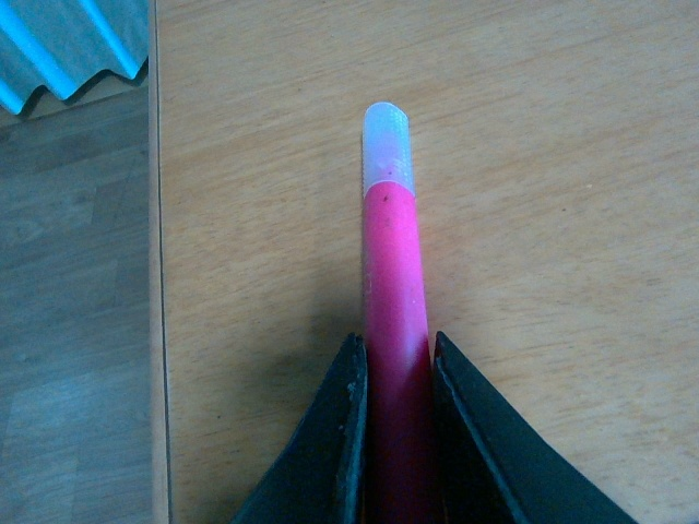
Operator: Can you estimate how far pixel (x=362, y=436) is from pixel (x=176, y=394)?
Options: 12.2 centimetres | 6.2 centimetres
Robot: 6.2 centimetres
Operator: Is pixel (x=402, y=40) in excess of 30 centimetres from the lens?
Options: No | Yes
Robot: No
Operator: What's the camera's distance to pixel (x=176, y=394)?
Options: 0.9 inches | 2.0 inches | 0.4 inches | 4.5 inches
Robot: 4.5 inches
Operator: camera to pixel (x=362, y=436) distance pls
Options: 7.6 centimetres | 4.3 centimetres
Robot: 7.6 centimetres
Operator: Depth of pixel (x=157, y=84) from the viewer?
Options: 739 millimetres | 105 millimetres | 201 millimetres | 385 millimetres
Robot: 201 millimetres
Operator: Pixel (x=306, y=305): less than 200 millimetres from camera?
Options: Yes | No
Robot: Yes
